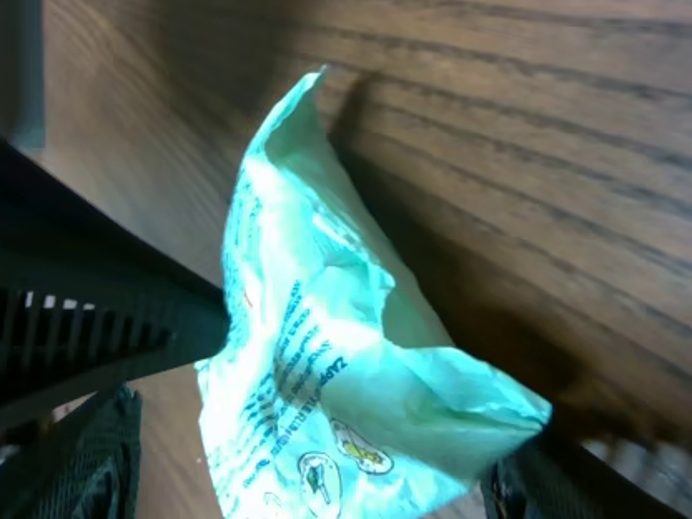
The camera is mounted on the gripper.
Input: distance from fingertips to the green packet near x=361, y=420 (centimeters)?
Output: The green packet near x=361, y=420 is 1.0cm away.
